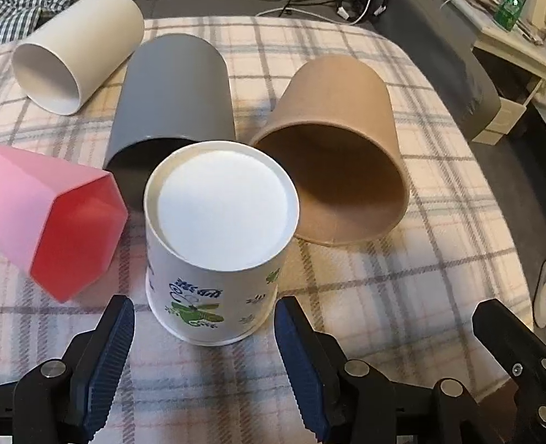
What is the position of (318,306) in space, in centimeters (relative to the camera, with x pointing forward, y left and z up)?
(18.6, -2.7, -4.7)

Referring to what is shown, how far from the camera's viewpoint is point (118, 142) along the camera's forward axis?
0.464 ft

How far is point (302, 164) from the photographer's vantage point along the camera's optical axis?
0.747 ft

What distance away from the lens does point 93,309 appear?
0.519ft

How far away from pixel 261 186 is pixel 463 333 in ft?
0.582

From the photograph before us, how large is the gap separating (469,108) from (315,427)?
0.654m

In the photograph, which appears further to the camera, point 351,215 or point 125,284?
point 351,215

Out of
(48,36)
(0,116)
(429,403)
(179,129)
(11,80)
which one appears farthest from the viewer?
(11,80)

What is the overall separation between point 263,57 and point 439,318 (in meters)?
0.260

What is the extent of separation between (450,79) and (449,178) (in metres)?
0.452

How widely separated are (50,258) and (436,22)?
80.4cm

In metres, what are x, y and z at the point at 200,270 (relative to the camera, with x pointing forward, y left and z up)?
(0.103, 0.022, -0.015)

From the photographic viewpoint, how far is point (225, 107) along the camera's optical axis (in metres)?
0.172

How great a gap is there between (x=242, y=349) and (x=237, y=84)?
205 millimetres

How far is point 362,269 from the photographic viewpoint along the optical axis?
203 millimetres

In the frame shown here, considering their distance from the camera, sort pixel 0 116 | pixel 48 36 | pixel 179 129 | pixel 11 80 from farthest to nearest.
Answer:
pixel 11 80 → pixel 0 116 → pixel 48 36 → pixel 179 129

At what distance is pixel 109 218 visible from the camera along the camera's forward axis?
15.8 centimetres

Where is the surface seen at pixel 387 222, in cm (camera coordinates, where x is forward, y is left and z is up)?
(17.8, -6.3, 0.0)

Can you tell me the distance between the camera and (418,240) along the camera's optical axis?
223 mm

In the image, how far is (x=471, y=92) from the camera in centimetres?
52.8

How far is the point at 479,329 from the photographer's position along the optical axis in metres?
0.128

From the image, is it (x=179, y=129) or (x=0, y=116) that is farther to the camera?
(x=0, y=116)

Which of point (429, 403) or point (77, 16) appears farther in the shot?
point (77, 16)
